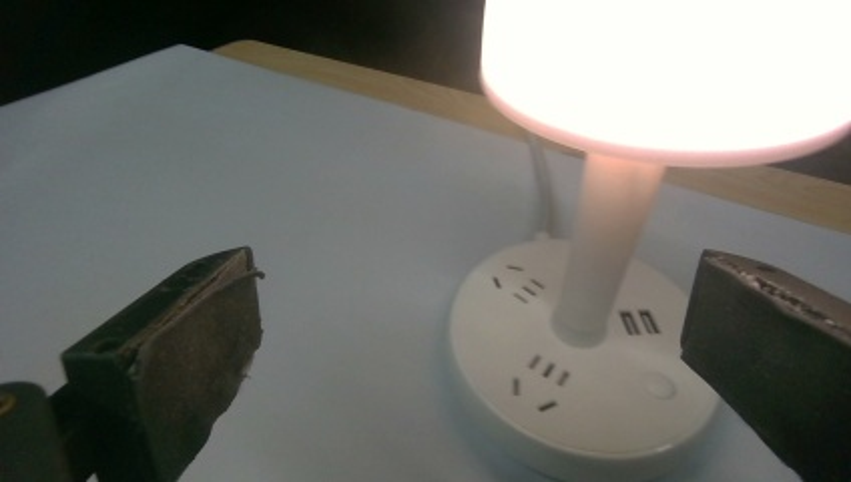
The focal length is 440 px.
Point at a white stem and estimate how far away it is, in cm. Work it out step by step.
Location: (601, 250)
Opposite edges: (570, 245), (631, 258)
Span in pixels = √((631 - 570)² + (258 - 245)²) = 62 px
Physical span ≈ 2.1 cm
Distance = focal length · physical span / span in pixels = 440 · 2.1 / 62 = 14.9 cm
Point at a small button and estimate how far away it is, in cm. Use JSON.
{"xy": [661, 384], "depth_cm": 17.1}
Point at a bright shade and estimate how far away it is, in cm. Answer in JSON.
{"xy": [673, 69], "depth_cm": 9.3}
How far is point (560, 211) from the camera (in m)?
0.294
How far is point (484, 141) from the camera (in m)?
0.363
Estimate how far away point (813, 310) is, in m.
0.065
